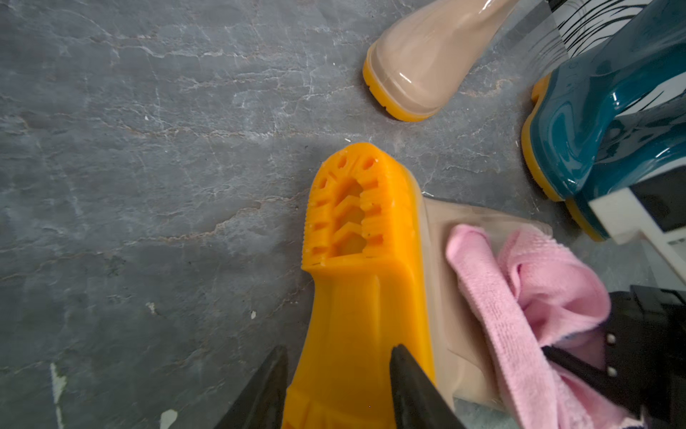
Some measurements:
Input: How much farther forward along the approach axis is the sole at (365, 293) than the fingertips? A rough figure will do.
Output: About 2cm
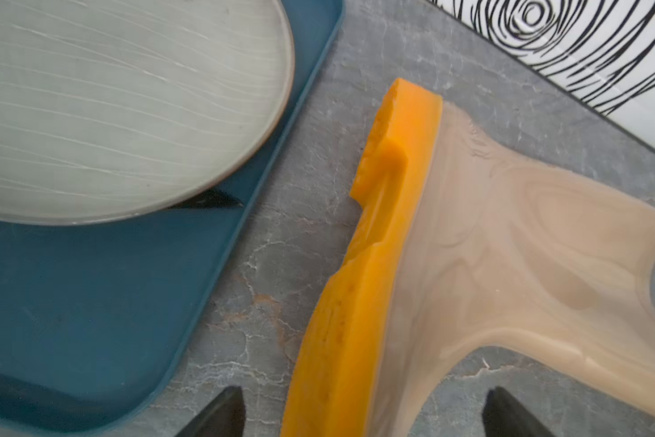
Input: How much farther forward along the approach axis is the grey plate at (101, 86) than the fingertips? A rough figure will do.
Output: About 12cm
